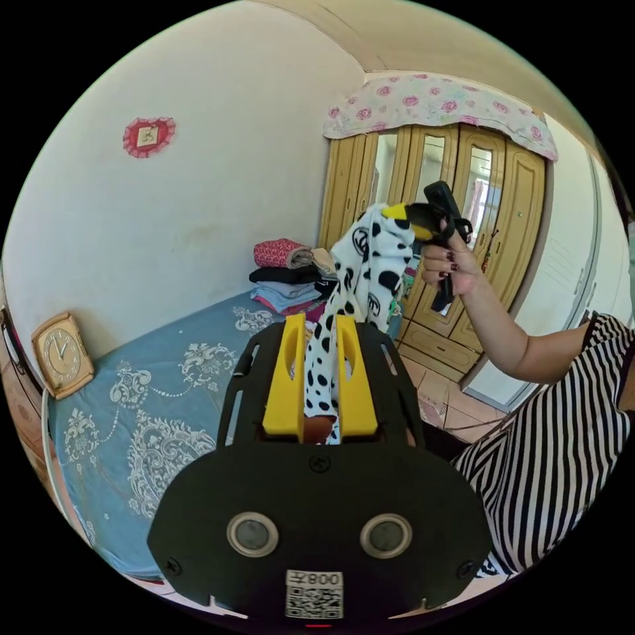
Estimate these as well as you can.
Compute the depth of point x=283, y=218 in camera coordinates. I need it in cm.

134.1 centimetres

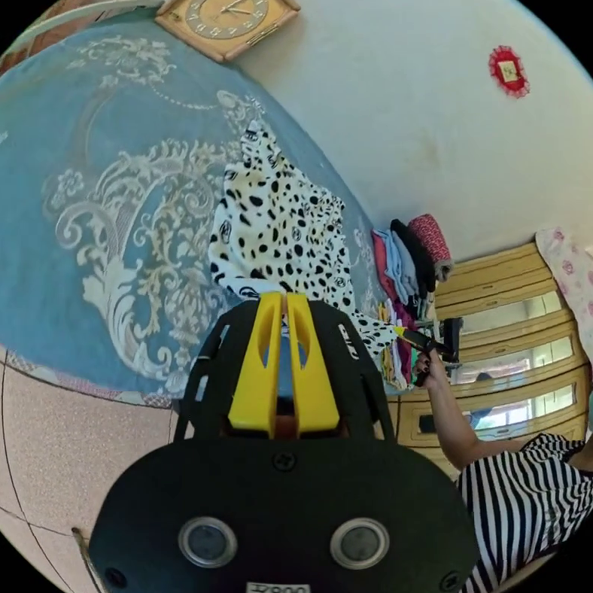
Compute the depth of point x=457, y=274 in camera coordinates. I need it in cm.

153.5 centimetres

